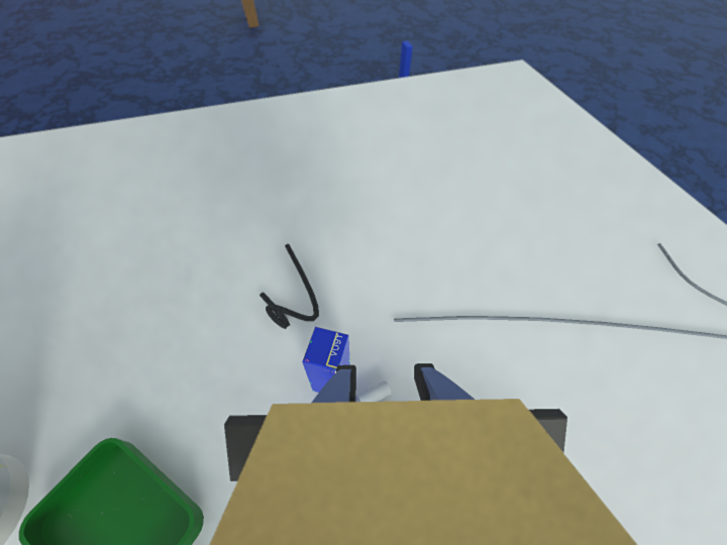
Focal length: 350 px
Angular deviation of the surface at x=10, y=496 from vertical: 1°
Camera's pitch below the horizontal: 55°
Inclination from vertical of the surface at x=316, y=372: 0°
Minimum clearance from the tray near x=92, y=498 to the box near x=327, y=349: 9.7 cm
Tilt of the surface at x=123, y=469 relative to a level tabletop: 0°
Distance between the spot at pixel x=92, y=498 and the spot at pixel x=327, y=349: 17.6 cm
